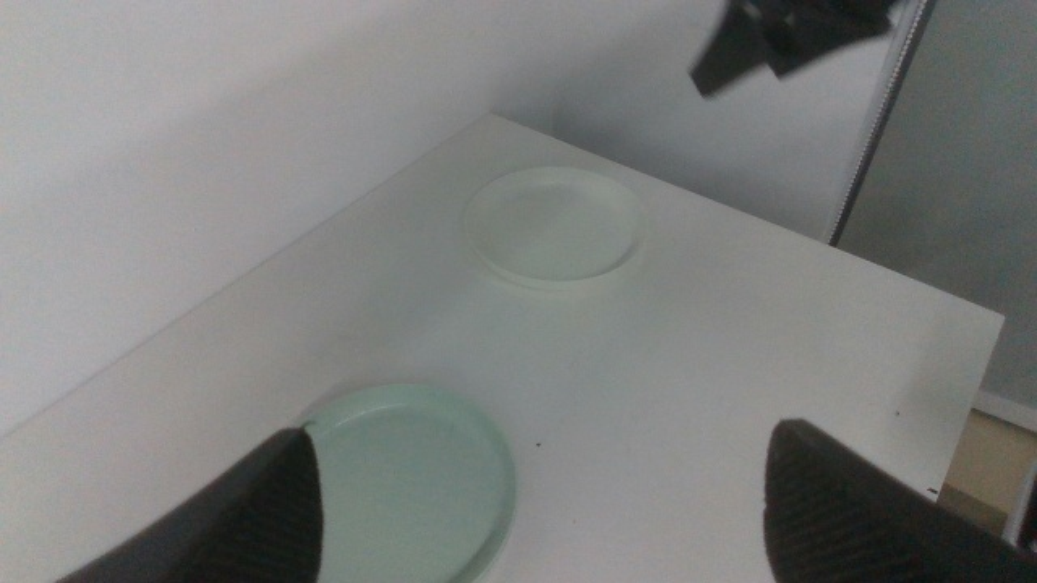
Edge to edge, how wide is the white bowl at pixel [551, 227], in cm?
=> 18.6 cm
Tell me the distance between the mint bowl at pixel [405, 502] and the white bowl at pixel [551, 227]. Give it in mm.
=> 338 mm
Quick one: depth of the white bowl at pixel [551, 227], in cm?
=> 78.2 cm
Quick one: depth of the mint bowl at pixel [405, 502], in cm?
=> 56.8 cm
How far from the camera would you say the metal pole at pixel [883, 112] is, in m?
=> 0.798 m
